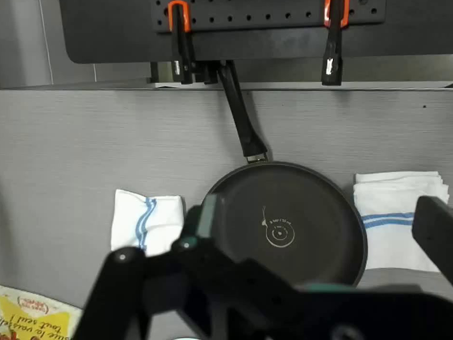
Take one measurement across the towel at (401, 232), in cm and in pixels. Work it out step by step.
Physical span ~ 17.6 cm
Endpoints: (401, 171), (401, 267)
Span in the image = 267 - 171 = 96 px
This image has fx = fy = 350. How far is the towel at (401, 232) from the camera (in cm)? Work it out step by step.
Distance from the camera = focal length * physical span / span in the image = 350 * 17.6 / 96 = 64.2 cm
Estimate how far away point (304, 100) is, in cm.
61.9
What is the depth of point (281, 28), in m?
0.46
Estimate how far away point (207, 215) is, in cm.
13.9
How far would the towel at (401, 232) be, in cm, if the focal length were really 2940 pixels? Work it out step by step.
Distance from the camera = focal length * physical span / span in the image = 2940 * 17.6 / 96 = 539.0 cm
